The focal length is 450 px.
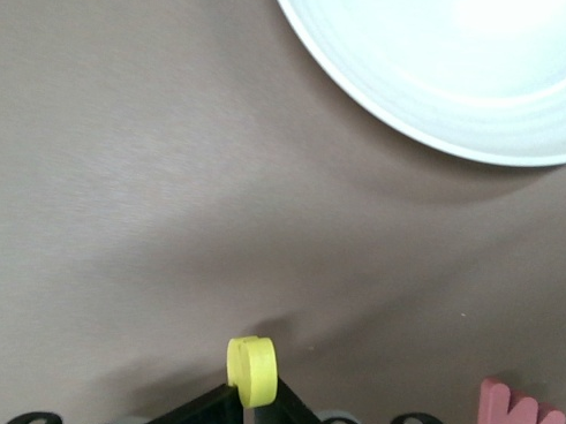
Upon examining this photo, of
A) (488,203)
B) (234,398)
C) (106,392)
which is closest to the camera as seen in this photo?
(234,398)

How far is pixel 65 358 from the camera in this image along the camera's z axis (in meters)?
0.17

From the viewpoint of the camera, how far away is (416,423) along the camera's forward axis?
11.1 centimetres

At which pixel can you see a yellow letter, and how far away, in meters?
[254,371], 0.140 meters

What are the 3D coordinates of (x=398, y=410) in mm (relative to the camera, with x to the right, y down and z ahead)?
(48, 82, 182)

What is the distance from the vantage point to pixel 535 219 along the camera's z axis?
0.19m

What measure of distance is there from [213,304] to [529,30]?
0.567 feet

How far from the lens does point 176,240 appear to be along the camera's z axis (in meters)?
0.17

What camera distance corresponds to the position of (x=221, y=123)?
0.18 m

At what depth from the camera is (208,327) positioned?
0.17m

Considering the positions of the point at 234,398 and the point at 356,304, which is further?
the point at 356,304

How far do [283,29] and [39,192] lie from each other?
0.11m

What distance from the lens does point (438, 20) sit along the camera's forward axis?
0.601ft

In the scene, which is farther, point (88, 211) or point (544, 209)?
point (544, 209)

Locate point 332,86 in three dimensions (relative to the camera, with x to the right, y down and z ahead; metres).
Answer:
(0.020, -0.051, 0.183)

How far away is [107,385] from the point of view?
168mm

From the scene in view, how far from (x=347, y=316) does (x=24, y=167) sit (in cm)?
13.8

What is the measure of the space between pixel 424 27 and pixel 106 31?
0.13m
